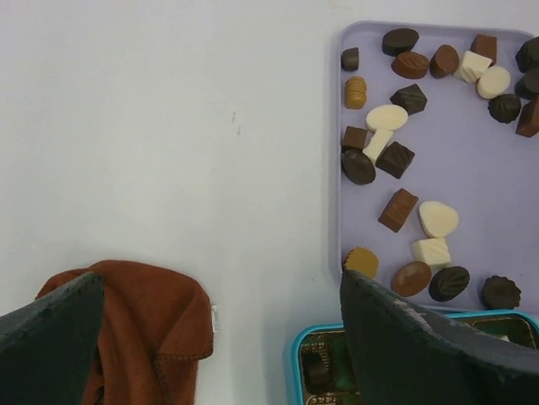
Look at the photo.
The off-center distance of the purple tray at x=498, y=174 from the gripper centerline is 26.5 centimeters right.
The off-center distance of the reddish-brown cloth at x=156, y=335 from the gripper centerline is 5.6 centimeters left.
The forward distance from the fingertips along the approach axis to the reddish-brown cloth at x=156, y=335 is 6.9 centimeters.
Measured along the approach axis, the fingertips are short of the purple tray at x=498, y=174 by 20.4 centimeters.
